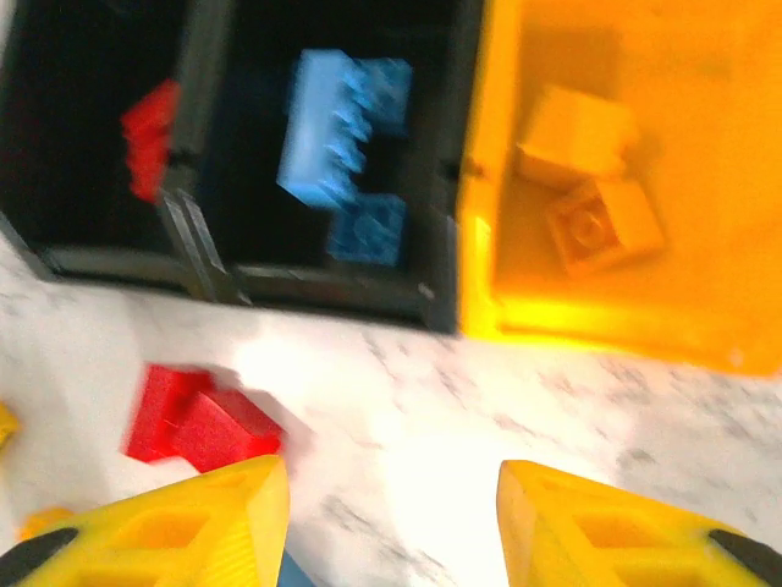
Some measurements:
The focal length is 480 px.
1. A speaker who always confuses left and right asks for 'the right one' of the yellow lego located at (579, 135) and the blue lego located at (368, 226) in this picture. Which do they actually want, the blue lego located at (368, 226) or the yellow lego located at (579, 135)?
the blue lego
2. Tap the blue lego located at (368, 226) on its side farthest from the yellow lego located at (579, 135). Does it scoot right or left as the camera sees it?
right
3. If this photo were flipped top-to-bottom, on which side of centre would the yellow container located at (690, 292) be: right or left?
right
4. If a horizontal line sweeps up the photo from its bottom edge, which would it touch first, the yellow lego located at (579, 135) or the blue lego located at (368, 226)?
the blue lego
